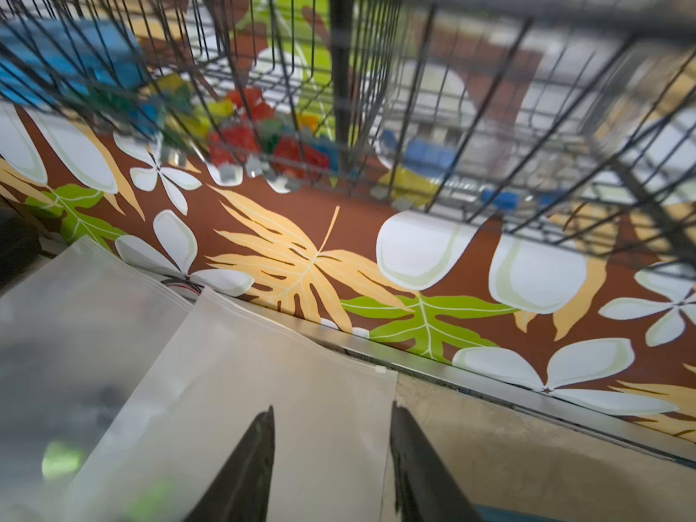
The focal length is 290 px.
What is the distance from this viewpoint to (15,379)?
9.85 inches

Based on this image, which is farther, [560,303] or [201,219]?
[201,219]

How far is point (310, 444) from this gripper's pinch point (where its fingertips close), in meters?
0.228

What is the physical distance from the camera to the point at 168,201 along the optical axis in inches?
13.16

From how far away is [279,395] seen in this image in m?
0.314

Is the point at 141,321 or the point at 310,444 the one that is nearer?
the point at 310,444

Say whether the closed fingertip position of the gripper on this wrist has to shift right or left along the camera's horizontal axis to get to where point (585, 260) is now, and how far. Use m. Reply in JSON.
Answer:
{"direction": "right", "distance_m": 0.204}

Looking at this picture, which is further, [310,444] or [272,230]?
[272,230]

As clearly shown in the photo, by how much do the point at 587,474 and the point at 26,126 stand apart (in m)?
0.699

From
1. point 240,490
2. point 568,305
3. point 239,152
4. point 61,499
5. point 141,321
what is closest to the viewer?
point 240,490

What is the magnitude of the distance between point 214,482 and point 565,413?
43.7cm

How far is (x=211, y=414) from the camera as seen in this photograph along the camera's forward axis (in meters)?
0.272

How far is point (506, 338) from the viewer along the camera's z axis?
1.113 feet

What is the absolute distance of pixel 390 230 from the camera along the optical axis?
28.7 cm

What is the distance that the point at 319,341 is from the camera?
0.385 meters

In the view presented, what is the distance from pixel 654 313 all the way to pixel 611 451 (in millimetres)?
154

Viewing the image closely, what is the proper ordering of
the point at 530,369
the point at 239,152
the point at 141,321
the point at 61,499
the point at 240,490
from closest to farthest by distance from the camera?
the point at 240,490 < the point at 239,152 < the point at 61,499 < the point at 141,321 < the point at 530,369

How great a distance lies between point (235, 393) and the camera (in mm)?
293

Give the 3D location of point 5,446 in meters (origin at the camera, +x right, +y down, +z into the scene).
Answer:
(-0.279, 0.140, 0.220)

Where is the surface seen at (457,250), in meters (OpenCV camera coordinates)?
(0.102, -0.009, 0.282)

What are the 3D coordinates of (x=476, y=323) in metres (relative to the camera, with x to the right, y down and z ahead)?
(0.141, 0.065, 0.337)

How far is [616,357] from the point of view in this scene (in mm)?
319

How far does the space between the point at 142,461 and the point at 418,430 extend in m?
0.267

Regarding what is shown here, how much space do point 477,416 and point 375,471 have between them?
130mm

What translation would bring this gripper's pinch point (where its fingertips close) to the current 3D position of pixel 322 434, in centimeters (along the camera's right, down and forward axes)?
(-2.2, 11.3, 20.0)

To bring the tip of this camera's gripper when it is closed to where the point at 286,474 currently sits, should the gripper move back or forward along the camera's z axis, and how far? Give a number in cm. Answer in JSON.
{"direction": "forward", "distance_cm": 17.3}

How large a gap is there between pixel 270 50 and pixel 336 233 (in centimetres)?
15.7
